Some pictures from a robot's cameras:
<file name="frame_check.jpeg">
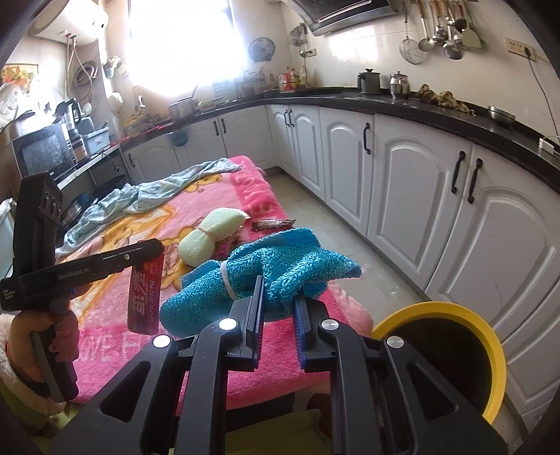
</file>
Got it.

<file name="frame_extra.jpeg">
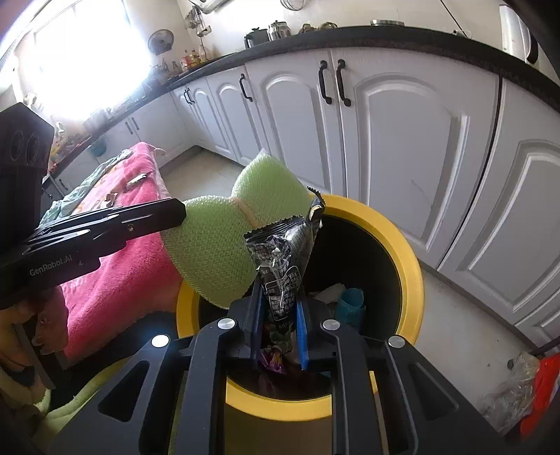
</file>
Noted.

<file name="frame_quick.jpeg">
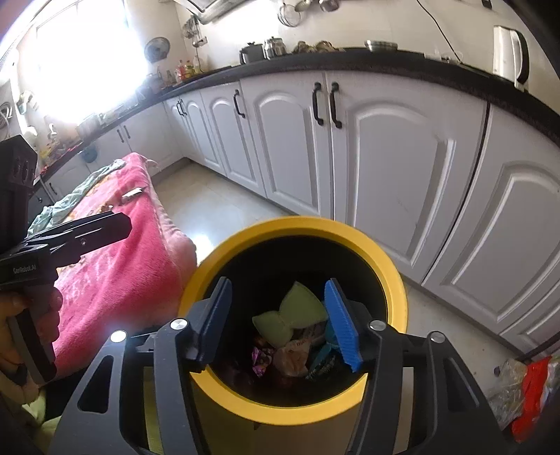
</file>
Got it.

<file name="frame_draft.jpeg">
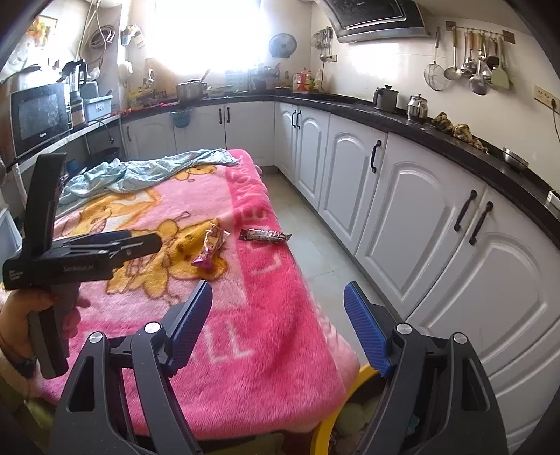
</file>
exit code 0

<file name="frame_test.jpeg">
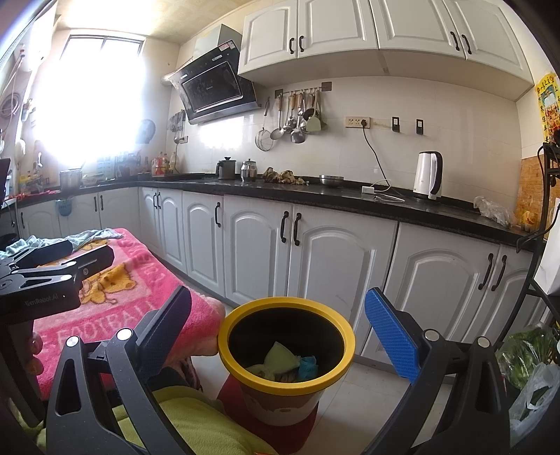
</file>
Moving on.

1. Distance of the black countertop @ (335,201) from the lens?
~0.70 m
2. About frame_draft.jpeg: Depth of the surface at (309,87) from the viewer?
~1.65 m
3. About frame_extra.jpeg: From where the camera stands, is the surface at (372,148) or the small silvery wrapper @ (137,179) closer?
The small silvery wrapper @ (137,179)
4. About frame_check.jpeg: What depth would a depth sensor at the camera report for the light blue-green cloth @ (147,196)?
~0.59 m
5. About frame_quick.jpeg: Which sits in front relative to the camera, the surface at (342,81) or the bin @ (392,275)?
The bin @ (392,275)
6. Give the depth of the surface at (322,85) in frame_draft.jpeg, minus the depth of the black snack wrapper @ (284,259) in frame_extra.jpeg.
1.55 m
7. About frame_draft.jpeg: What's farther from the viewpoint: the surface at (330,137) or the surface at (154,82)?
The surface at (154,82)
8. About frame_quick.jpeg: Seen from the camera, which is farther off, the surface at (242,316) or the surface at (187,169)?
The surface at (187,169)
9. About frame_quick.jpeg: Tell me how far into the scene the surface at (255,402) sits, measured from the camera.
~0.16 m
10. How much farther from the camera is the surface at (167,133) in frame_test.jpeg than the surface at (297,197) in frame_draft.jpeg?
0.61 m
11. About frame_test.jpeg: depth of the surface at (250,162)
~1.31 m
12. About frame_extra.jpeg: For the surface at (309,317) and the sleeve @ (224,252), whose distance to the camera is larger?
The sleeve @ (224,252)
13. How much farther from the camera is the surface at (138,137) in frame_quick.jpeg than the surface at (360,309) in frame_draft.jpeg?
1.31 m
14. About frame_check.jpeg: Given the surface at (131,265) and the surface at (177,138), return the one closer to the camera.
The surface at (131,265)
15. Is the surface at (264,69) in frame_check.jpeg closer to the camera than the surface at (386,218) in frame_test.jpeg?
No
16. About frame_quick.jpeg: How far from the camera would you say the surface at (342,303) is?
~0.09 m
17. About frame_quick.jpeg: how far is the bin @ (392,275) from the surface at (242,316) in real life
~0.27 m
